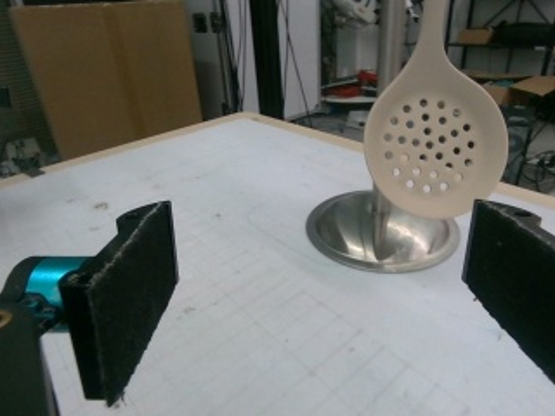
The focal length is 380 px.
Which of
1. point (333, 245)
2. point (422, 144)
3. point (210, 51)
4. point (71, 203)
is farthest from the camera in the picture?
point (210, 51)

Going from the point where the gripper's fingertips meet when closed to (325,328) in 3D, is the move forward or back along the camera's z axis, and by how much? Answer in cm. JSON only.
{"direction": "forward", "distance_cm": 15.6}

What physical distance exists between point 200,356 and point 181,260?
0.116 meters

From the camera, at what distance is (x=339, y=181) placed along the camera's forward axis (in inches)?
18.64

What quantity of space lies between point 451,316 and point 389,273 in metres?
0.060

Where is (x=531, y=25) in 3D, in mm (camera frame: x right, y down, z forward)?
(1699, -1224, 2482)

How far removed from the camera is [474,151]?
10.05 inches

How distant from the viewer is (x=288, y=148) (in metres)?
0.589

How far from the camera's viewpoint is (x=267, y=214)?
0.415 meters

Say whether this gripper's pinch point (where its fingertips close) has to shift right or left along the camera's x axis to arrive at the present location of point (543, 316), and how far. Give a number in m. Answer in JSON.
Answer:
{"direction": "right", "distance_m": 0.042}

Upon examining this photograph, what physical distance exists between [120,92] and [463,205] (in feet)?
6.404

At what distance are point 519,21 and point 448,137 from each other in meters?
3.285

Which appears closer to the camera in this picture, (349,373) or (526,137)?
(349,373)

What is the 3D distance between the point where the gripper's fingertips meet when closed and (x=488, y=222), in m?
0.047

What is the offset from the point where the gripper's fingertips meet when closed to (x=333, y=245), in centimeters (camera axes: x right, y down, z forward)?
(4.3, 2.8, 23.8)

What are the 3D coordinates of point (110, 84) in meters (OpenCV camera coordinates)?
(-0.819, -0.608, 1.844)

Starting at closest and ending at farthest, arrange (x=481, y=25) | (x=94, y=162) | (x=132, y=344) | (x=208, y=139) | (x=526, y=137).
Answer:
(x=132, y=344) → (x=94, y=162) → (x=208, y=139) → (x=526, y=137) → (x=481, y=25)

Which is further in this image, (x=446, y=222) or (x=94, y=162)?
(x=94, y=162)

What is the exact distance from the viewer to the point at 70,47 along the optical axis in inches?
67.52

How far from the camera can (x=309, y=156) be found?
0.554m

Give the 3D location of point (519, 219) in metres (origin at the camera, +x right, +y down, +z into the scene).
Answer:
(0.053, 0.002, 0.082)

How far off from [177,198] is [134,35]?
66.57 inches

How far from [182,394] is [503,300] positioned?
0.672 feet

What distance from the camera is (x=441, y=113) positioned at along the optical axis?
0.842 feet

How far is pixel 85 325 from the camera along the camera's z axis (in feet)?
0.204

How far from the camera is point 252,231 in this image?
387 millimetres

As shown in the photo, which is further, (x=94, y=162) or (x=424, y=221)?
(x=94, y=162)
